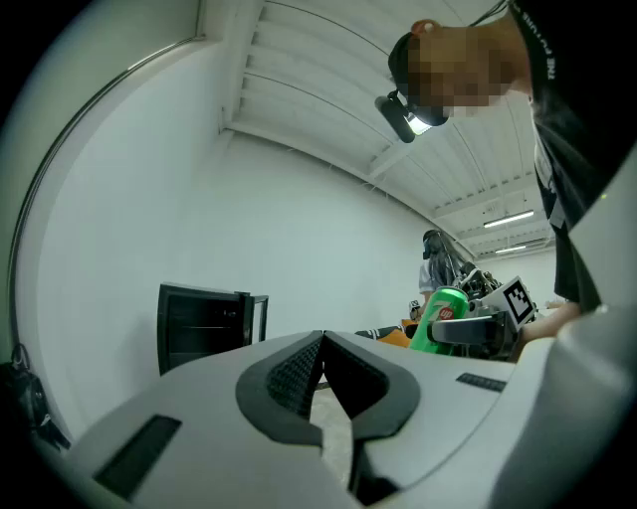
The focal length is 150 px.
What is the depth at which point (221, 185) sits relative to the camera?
4.268ft

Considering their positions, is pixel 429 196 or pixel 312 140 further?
pixel 429 196

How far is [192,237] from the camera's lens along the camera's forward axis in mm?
1133

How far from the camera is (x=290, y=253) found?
5.093 ft

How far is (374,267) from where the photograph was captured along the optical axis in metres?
2.040

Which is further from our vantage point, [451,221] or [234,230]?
[451,221]

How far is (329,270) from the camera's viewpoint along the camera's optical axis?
5.673ft

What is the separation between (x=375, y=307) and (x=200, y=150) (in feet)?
8.979

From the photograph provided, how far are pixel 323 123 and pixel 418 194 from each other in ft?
6.895

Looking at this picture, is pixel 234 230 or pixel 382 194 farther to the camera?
pixel 382 194

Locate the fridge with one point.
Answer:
[202,323]

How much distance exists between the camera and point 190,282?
1085mm

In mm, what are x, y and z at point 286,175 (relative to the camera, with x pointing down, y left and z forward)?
(-945, 397, 1639)

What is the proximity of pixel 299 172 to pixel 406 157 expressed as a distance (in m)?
1.529

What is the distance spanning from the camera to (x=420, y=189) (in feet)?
7.516

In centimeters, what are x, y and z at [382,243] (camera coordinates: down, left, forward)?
(-18.0, -95.1, 217.0)

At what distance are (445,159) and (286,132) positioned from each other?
222.1 cm

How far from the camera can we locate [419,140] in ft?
4.239
